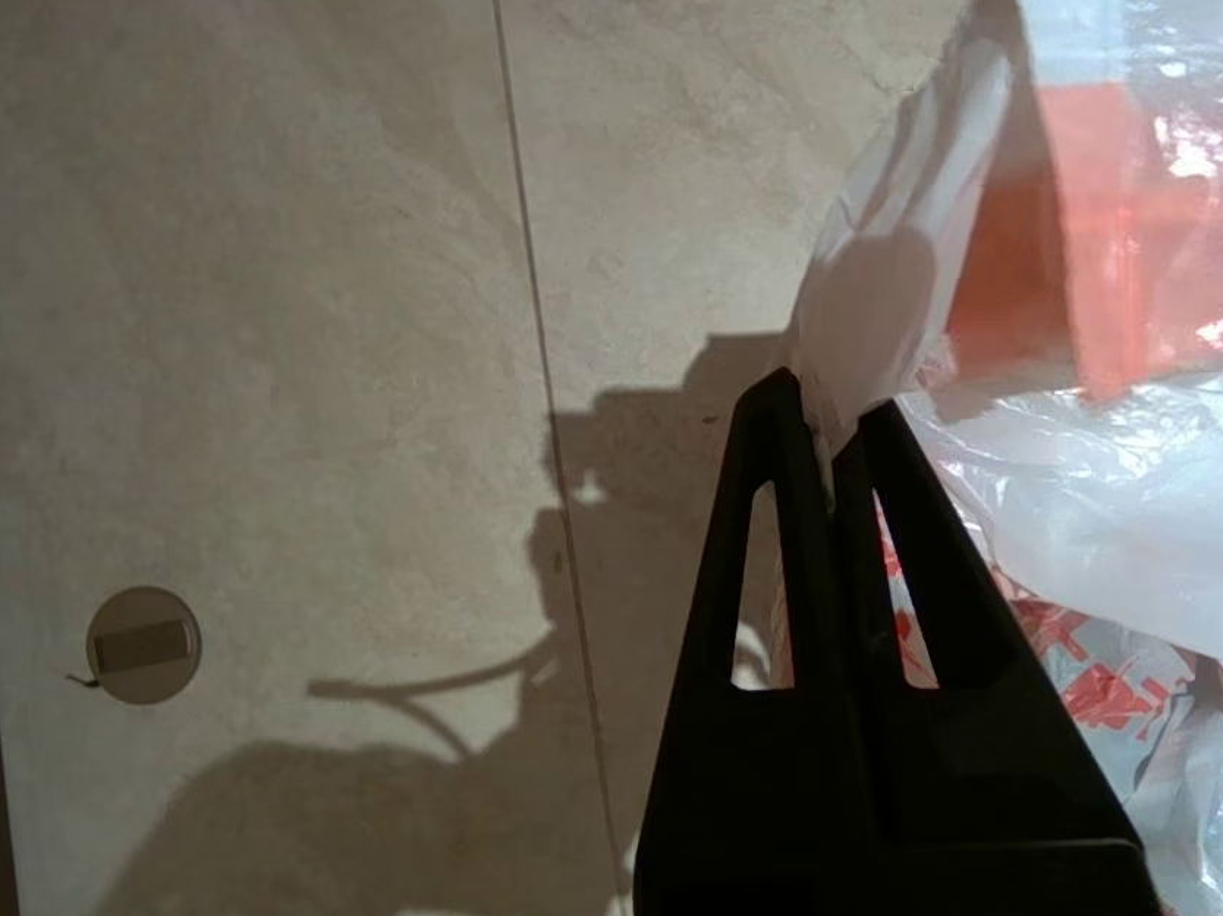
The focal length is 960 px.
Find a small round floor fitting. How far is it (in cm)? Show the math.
Position in the image: (144, 644)
Endpoints: (143, 585), (143, 705)
Apparent size = 705 − 585 = 120 px
True size ≈ 6.0 cm
Distance from the camera = focal length × true size ÷ apparent size = 960 × 6.0 ÷ 120 = 48.0 cm
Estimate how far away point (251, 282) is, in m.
0.477
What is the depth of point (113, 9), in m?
0.483
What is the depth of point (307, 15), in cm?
47.9
